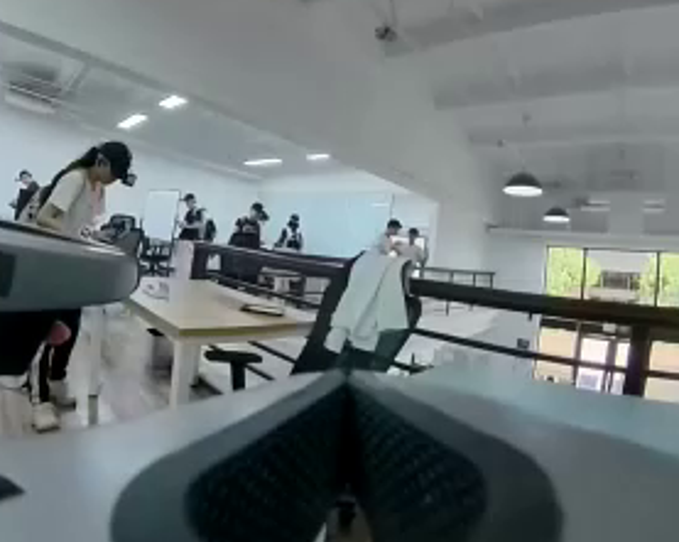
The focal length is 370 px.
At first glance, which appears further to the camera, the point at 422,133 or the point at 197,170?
the point at 197,170

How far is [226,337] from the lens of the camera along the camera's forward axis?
1440mm

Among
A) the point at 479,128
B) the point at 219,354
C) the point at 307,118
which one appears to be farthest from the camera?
the point at 479,128

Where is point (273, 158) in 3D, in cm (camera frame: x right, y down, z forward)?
(-110.0, -181.2, 578.3)

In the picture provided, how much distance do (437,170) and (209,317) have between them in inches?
181.45

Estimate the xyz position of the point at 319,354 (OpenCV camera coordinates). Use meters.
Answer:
(-0.083, 0.350, 1.567)

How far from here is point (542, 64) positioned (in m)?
3.89

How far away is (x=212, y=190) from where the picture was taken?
5981mm

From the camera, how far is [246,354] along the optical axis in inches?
59.90

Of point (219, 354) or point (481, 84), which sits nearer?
point (219, 354)

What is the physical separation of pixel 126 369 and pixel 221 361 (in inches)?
70.85

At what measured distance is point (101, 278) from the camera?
158 mm

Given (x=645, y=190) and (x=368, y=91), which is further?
(x=645, y=190)

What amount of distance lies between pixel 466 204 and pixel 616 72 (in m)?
3.11

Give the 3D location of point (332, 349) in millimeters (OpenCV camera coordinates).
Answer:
(-31, 320, 1524)

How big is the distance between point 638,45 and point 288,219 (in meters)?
5.47

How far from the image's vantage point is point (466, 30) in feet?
11.36

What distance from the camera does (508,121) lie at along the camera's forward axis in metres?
5.19

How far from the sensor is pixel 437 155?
5.32 metres

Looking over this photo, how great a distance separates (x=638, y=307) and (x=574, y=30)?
12.530ft

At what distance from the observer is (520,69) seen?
4.10 meters

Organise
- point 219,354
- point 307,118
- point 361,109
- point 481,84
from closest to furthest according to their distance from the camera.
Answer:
point 219,354 < point 307,118 < point 361,109 < point 481,84

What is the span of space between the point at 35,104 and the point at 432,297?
22.272 feet
